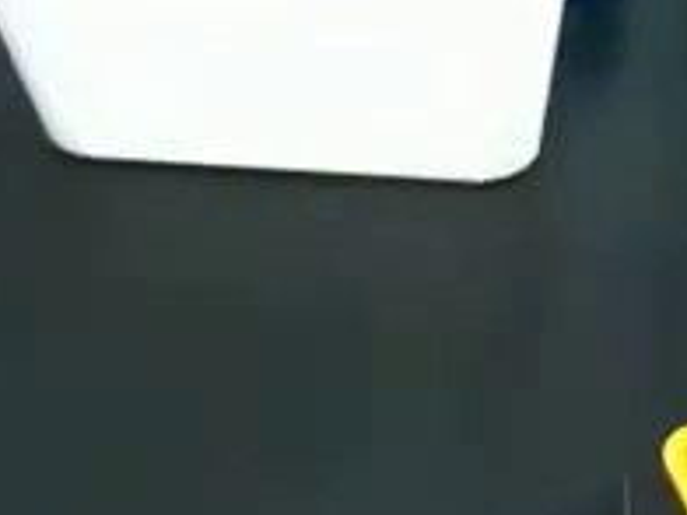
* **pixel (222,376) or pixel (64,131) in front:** pixel (222,376)
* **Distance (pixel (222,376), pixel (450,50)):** 4.9 inches
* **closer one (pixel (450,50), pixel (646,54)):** pixel (450,50)
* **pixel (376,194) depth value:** 16.6 inches
